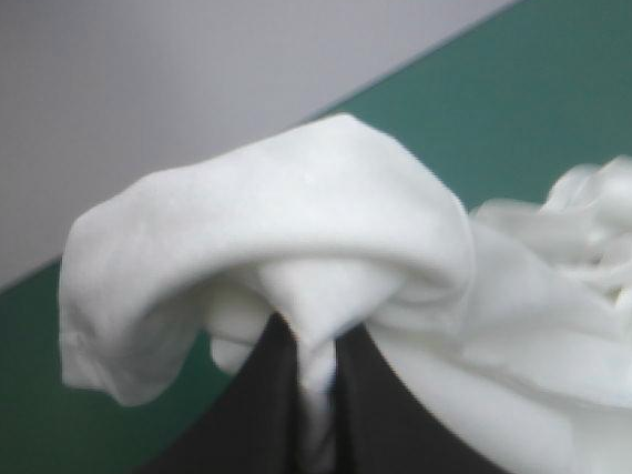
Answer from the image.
Pixel (579, 130) sits 45.1cm from the camera.
Pixel (110, 4) lies at roughly 58.9cm from the camera.
Relative to the camera, pixel (240, 54) sits at a depth of 53.5cm.
Comparing pixel (479, 462) and pixel (51, 311), the more distant object is pixel (51, 311).
